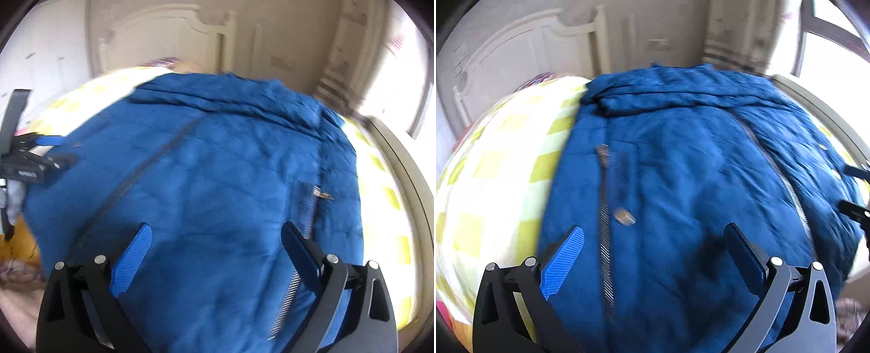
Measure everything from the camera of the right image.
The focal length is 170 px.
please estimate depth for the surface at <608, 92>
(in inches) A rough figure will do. 10 in
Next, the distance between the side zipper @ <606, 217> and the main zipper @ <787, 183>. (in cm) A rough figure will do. 19 cm
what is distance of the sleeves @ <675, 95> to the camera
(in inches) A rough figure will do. 10 in
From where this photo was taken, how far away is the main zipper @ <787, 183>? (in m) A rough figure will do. 0.14 m
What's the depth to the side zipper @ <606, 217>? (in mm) 131 mm
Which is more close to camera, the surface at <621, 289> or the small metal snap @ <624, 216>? the surface at <621, 289>
